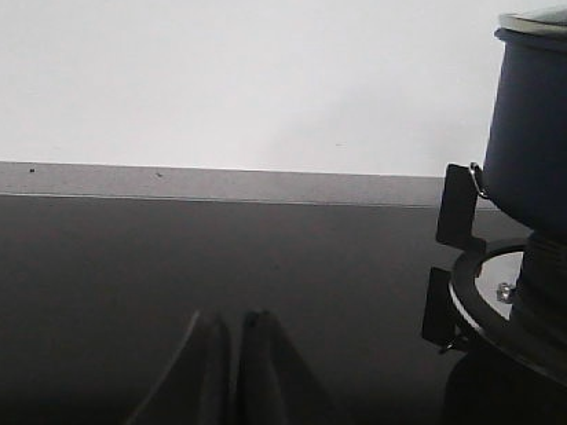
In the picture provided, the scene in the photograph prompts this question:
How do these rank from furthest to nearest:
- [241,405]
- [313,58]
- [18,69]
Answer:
1. [313,58]
2. [18,69]
3. [241,405]

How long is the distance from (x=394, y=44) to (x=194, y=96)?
0.174m

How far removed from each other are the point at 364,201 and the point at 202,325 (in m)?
0.436

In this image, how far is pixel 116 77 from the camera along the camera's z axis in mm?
545

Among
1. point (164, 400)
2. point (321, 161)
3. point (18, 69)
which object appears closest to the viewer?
point (164, 400)

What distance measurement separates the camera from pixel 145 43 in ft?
1.765

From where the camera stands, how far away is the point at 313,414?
83mm

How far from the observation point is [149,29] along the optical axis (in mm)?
535

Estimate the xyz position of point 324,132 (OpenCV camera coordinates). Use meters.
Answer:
(0.036, -0.070, 0.594)

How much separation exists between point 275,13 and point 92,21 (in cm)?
14.8

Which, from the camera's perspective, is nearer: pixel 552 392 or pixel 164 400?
pixel 164 400

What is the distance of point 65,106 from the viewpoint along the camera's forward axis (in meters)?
0.546

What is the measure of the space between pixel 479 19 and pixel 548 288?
0.992 feet

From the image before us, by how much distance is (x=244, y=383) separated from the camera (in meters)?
0.097

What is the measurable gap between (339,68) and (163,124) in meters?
0.157

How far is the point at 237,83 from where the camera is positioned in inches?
22.21

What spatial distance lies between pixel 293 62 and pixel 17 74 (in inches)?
8.93

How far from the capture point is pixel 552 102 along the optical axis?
0.298 m

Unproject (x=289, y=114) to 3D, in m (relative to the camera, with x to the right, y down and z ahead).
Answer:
(0.005, -0.084, 0.583)

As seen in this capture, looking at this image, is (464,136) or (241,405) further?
(464,136)

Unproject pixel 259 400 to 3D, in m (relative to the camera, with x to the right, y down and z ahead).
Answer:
(-0.003, 0.023, 0.087)

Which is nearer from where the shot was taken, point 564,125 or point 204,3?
point 564,125

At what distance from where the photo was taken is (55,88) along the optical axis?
53.9cm
